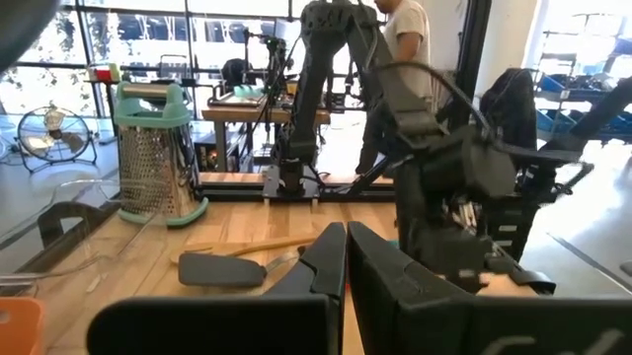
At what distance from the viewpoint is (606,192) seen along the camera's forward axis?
319.2 cm

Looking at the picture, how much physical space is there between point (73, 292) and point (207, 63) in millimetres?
3723

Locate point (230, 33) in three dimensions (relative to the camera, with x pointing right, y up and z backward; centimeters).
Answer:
(-99.5, 167.9, -361.5)

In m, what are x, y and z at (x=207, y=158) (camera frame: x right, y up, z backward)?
(-0.852, 0.172, -2.470)

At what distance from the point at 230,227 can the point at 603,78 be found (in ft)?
14.93

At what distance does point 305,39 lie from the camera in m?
0.52

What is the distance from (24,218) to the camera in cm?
221.5

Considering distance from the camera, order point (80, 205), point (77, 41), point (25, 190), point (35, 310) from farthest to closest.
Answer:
point (77, 41)
point (25, 190)
point (80, 205)
point (35, 310)

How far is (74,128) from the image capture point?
318.3 centimetres

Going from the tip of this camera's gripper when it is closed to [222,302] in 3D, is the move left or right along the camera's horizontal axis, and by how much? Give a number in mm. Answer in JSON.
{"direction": "left", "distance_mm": 20}

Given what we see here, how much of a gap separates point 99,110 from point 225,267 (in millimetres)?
4143

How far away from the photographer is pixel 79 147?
10.514 feet

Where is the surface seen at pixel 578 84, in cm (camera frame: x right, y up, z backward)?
(297.7, 110.3, -361.8)

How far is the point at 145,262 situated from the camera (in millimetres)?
497

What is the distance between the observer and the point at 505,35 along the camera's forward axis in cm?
348.5

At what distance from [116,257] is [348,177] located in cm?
54.9

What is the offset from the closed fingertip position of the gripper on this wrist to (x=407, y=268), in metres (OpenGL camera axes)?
(0.009, 0.000, 0.039)

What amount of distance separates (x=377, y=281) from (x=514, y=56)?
4.34m

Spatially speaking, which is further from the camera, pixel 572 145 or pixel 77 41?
pixel 77 41

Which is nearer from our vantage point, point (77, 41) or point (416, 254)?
point (416, 254)

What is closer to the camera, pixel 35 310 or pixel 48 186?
pixel 35 310

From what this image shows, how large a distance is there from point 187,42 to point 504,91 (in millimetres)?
3268

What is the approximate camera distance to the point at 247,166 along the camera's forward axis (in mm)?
2883

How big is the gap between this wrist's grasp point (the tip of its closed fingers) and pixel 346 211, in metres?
0.59

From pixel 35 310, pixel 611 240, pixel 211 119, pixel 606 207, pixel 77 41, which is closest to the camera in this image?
pixel 35 310

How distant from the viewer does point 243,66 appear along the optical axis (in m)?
3.27

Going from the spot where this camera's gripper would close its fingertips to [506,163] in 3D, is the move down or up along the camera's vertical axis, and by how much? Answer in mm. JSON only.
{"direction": "up", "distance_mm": 36}
